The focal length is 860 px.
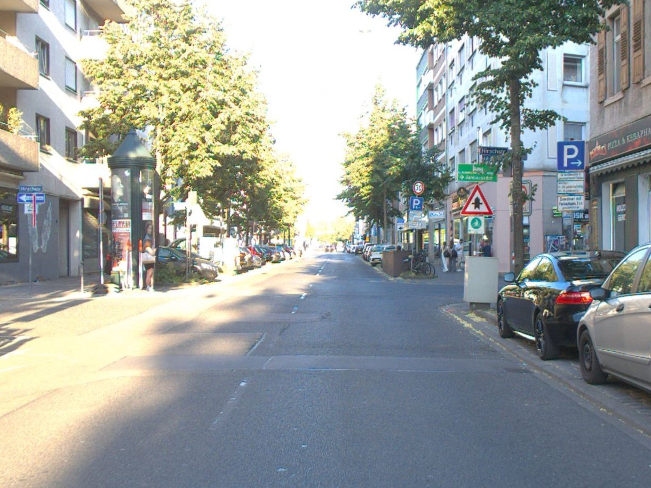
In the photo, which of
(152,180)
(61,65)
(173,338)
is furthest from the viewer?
(61,65)

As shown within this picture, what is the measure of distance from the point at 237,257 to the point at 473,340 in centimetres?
3199

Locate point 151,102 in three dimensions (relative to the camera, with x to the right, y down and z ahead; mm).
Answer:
(-6892, -5356, 34546)

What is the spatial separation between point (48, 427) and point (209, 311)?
41.8ft

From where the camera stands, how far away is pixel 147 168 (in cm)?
3050

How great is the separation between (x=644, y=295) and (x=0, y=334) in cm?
1206

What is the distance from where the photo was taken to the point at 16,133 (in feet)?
108

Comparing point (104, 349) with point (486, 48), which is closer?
point (104, 349)

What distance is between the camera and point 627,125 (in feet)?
67.4

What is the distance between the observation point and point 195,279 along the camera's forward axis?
1298 inches

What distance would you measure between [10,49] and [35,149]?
390cm

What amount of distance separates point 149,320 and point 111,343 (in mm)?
4417

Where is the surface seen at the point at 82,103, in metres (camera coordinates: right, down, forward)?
(-11.46, -6.33, 41.13)

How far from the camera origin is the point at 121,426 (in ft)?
24.6

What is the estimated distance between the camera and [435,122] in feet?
204

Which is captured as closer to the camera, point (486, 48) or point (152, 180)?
point (486, 48)

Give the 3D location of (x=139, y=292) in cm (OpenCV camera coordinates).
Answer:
(-582, 144, 2715)

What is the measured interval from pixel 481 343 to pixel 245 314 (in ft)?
23.6

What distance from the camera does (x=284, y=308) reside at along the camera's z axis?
830 inches

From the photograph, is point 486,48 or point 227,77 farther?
point 227,77

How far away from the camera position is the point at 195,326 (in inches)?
671

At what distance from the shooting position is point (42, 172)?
117 feet

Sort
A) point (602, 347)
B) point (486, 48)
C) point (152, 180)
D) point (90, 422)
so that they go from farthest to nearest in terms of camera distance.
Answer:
1. point (152, 180)
2. point (486, 48)
3. point (602, 347)
4. point (90, 422)
